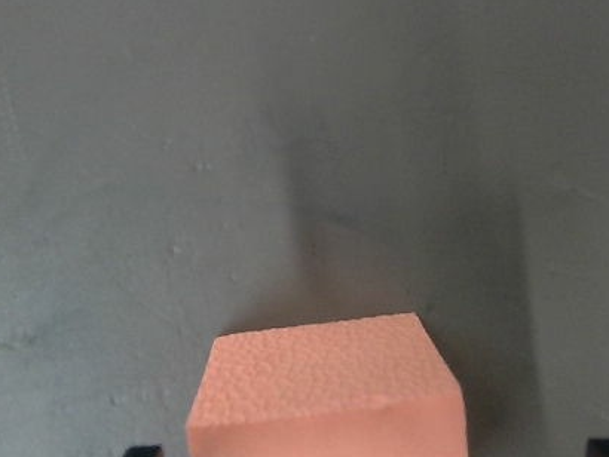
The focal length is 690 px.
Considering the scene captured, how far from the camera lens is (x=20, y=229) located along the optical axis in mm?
204

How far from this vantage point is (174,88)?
19.7 centimetres

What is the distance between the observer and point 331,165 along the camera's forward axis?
20.1cm

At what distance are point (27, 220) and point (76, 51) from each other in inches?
2.01

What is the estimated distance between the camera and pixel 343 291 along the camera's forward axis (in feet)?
0.680

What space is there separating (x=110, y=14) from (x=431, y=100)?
94 mm

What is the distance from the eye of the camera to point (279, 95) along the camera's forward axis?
0.648 feet

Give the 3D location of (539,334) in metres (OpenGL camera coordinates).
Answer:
(0.072, -0.032, -0.210)

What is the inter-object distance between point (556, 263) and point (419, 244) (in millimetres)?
42

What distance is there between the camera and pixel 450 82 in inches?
7.75

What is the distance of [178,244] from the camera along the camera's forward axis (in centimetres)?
20.5

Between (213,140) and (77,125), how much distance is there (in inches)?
1.52

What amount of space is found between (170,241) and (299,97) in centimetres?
5.7

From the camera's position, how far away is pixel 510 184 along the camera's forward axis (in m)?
0.202

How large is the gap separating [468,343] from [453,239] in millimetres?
33

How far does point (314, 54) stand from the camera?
0.642 feet

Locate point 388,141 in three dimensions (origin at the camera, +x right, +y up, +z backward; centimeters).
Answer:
(2.4, 2.5, -20.0)

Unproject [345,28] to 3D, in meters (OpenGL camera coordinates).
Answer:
(0.012, 0.057, -0.194)
